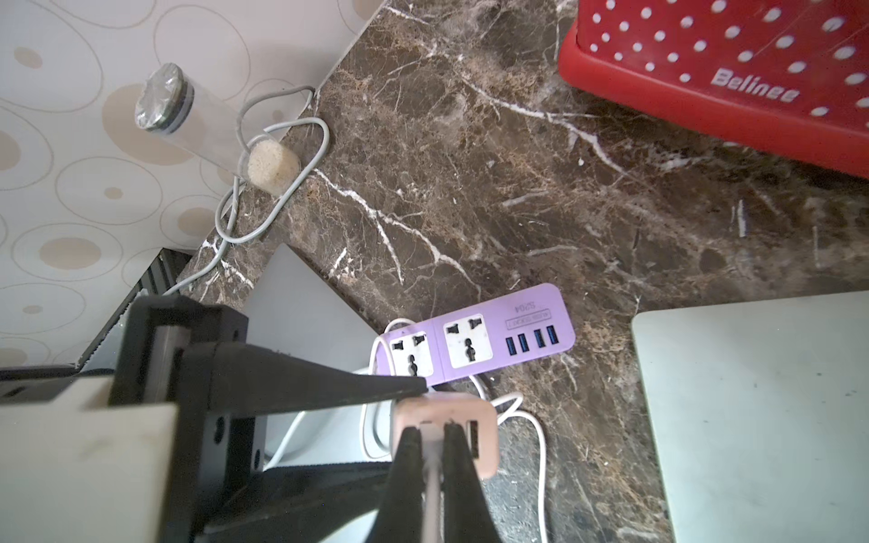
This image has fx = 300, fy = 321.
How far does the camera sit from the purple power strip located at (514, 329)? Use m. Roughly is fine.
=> 0.23
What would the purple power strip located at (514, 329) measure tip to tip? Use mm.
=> 143
